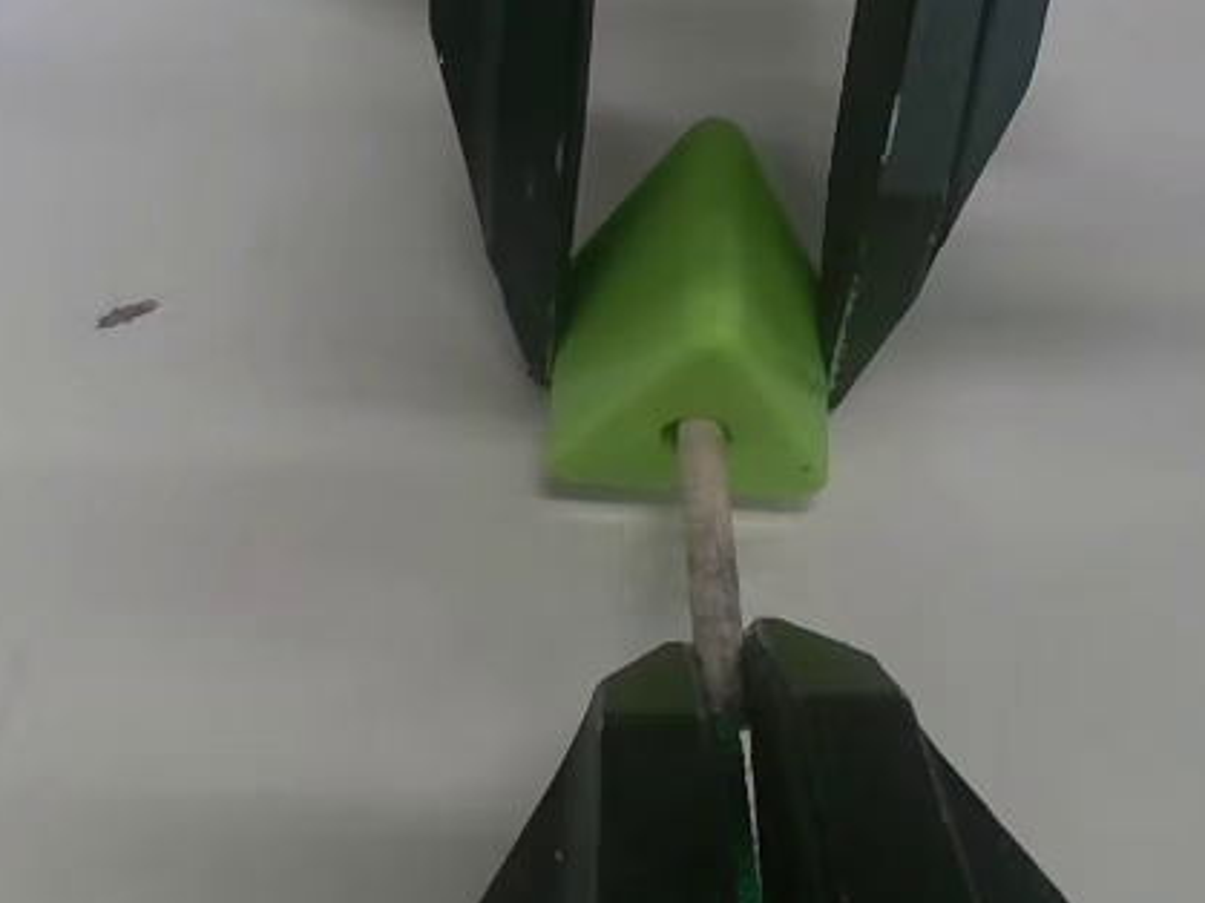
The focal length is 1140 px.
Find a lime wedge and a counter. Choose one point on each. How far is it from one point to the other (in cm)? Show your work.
Lime wedge: at (691, 326), depth ≈ 11.1 cm
Counter: at (139, 685), depth ≈ 12.1 cm
Gap across the image ≈ 6.9 cm
Depth gap = 12.1 - 11.1 = 1.0 cm
Distance = √(gap across the image² + depth gap²) = √(6.9² + 1.0²) = 7.0 cm
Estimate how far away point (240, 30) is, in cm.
15.7
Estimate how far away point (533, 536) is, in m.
0.129
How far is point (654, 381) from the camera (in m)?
0.114
